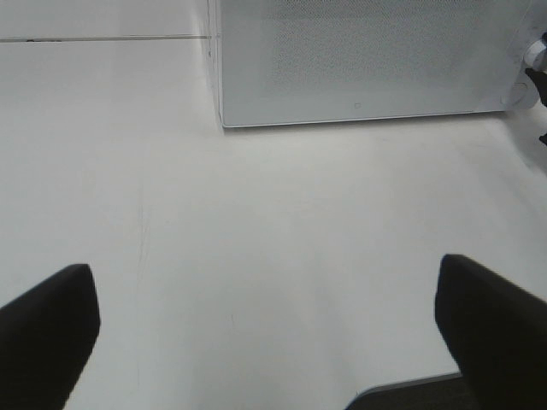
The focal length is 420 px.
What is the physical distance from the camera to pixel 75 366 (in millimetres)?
108

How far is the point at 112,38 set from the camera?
652mm

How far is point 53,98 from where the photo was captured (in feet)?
1.806

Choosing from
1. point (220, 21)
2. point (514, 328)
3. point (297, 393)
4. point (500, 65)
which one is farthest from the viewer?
point (500, 65)

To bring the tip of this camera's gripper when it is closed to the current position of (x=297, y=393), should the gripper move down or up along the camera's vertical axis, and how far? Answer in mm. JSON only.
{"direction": "down", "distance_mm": 129}

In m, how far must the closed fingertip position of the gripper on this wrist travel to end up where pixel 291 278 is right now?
0.279

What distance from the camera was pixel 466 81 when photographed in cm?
49.9

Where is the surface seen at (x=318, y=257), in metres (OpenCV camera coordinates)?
(0.045, 0.069, 0.410)

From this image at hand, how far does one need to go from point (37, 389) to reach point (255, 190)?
37.5 centimetres

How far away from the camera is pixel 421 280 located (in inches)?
15.69

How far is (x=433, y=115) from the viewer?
55.8 centimetres

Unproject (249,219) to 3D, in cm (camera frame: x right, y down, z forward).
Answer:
(-2.4, 3.5, 43.6)

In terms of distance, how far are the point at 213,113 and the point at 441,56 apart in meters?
0.278

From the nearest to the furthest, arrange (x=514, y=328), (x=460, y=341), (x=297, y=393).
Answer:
1. (x=514, y=328)
2. (x=460, y=341)
3. (x=297, y=393)

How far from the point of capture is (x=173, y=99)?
560mm

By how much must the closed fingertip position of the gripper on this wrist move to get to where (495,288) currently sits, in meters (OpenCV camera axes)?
(0.051, -0.009, -0.024)

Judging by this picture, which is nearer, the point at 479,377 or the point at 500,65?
the point at 479,377

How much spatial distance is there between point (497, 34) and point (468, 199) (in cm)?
17.9

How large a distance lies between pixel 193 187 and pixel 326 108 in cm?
18.1

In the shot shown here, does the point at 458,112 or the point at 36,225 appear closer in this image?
the point at 36,225

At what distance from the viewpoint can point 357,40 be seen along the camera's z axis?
0.436 metres

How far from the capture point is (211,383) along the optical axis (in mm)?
331

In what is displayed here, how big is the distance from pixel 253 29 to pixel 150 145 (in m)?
0.189

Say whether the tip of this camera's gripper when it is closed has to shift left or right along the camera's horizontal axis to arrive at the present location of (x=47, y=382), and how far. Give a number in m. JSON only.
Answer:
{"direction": "left", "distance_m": 0.050}

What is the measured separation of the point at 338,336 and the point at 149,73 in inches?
17.22

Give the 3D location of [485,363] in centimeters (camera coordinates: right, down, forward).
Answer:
(5.0, 4.2, 10.0)
